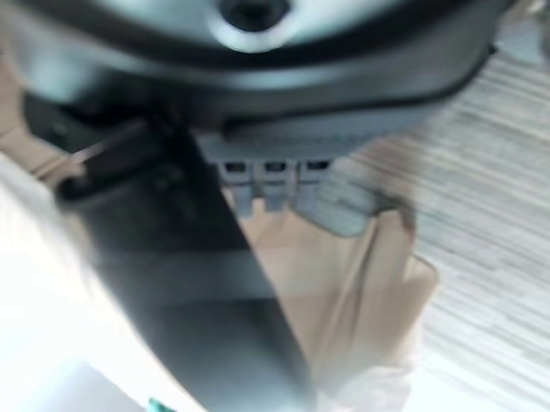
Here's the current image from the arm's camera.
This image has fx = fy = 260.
Please compute the straight-line distance between the point at (296,176) and the point at (449,211).
1: 712 mm
2: 2787 mm
3: 1408 mm
Answer: 1
The point at (296,176): more than 70 mm from the lens or not?
1: No
2: Yes
Answer: 2
By how much does the camera's distance to the point at (479,178) exceed its distance to the point at (170,227)?
1: 66 mm
2: 135 mm
3: 555 mm
4: 273 mm
Answer: 3
Depth estimate for the point at (123,105), please.
1: 33 mm
2: 52 mm
3: 21 mm
4: 13 mm
Answer: 2
Less than 400 mm from the camera: is that where the point at (449,211) is?
1: No
2: Yes
Answer: 1
what depth is the point at (306,380) at
1: 76 mm
2: 173 mm
3: 114 mm
Answer: 1
Is the point at (312,196) less than 200 mm out from the lens?
1: Yes
2: No
Answer: 1
